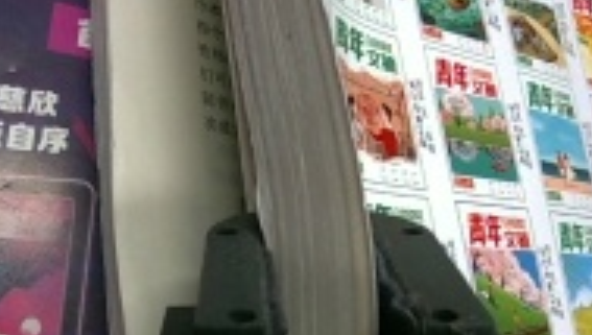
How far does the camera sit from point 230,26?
10.0 centimeters from the camera.
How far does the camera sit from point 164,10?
10.7 centimeters from the camera.
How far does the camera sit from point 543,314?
16.6 centimeters from the camera.
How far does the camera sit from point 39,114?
10.8 centimeters from the camera.
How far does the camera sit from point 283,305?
8.3 centimeters from the camera.
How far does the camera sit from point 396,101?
15.7 centimeters from the camera.
